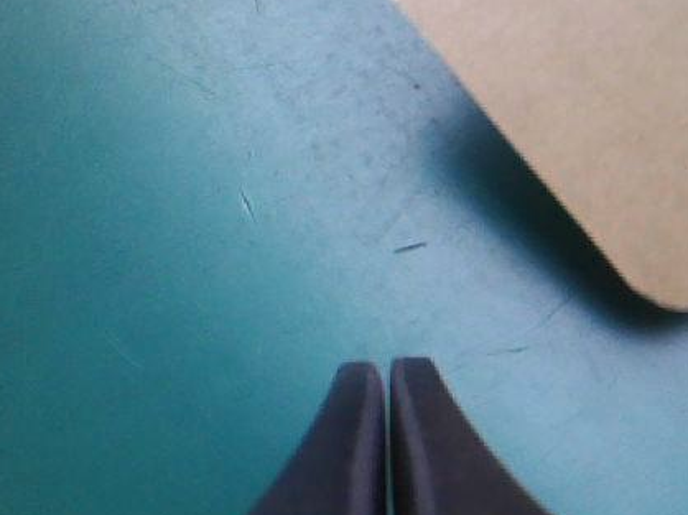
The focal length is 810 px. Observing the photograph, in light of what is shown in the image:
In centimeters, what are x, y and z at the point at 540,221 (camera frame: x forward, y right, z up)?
(23.1, 5.6, 1.0)

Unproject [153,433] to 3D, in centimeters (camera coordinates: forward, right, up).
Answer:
(23.2, -5.2, -4.8)

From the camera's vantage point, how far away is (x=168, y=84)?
260 mm

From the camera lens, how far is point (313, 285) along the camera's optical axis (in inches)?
9.28

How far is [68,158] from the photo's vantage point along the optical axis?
0.259m

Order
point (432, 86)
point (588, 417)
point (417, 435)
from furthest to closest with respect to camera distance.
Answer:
point (432, 86)
point (588, 417)
point (417, 435)

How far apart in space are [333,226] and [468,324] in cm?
4.9

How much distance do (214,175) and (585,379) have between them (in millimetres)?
123

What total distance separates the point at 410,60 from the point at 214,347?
0.105 m

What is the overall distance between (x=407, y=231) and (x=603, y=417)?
7.3 cm

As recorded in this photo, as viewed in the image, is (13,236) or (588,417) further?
(13,236)

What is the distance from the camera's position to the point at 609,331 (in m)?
0.220

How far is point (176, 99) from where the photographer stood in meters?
0.258

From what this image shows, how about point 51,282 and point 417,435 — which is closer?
point 417,435

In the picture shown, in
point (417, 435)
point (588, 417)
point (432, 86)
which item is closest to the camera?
point (417, 435)

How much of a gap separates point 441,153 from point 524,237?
0.035 meters

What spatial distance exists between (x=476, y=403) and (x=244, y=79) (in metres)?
0.122

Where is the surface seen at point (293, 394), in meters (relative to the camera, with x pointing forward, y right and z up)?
(0.228, -0.014, -0.038)

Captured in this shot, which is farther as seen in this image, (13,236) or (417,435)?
(13,236)

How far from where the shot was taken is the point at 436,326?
0.745 feet

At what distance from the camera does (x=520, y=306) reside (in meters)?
0.225

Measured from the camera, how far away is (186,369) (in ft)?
0.771

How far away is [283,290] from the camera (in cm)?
23.6
